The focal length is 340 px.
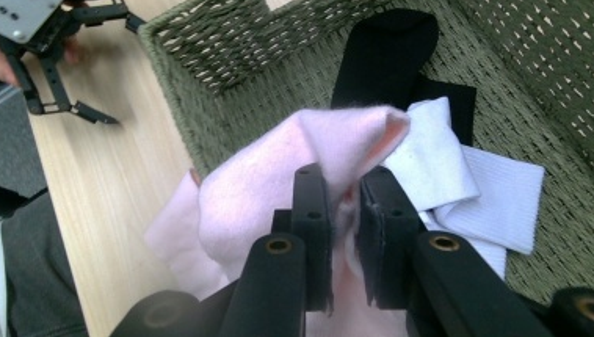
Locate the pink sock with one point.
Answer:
(292, 177)

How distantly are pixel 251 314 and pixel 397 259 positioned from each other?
3.7 cm

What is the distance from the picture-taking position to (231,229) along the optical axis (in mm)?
96

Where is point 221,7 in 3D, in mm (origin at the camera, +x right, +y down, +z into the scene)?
(-53, -115, 243)

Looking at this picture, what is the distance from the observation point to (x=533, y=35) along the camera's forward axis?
0.249 m

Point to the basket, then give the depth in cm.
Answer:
(215, 54), 28.2 cm

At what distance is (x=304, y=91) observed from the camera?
320mm

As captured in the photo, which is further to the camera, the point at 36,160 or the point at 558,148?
the point at 36,160

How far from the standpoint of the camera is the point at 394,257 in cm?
7.5

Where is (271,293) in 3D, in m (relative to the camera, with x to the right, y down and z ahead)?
(-0.004, 0.021, 0.057)

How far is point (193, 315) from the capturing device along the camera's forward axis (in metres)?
0.058

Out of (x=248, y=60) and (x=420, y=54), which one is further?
(x=248, y=60)

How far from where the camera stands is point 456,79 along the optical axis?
0.956 ft

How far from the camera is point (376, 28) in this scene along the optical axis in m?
0.305

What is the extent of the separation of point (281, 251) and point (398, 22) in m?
0.290

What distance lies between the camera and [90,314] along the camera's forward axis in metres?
0.323

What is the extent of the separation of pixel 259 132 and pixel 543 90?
0.240 meters

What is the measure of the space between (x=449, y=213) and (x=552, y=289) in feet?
0.302

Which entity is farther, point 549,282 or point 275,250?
point 549,282
